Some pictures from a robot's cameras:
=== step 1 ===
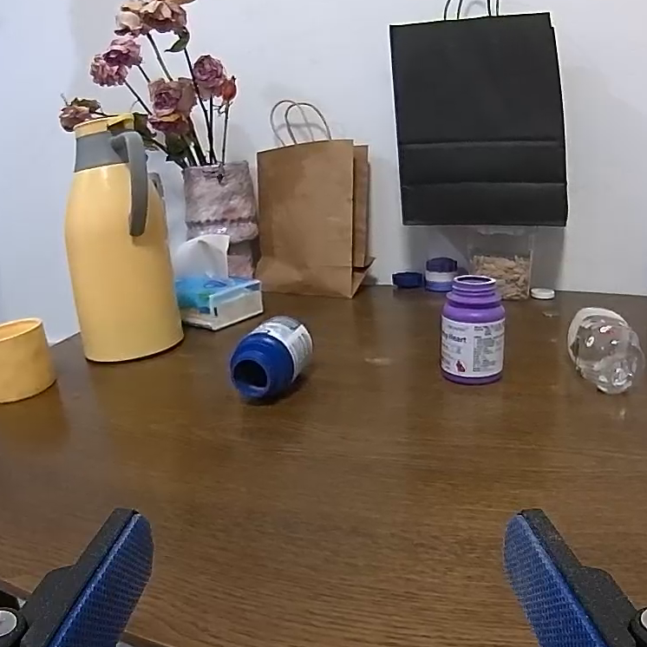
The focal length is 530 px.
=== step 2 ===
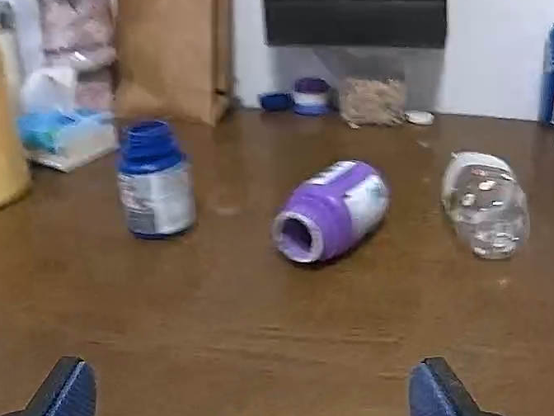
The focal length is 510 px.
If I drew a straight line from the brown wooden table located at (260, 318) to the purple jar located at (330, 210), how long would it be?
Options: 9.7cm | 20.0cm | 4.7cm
9.7cm
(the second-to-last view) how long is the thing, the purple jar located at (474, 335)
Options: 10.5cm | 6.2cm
10.5cm
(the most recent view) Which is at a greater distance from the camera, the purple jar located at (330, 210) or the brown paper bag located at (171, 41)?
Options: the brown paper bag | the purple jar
the brown paper bag
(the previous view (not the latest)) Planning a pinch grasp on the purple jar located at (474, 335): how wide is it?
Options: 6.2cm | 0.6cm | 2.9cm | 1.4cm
6.2cm
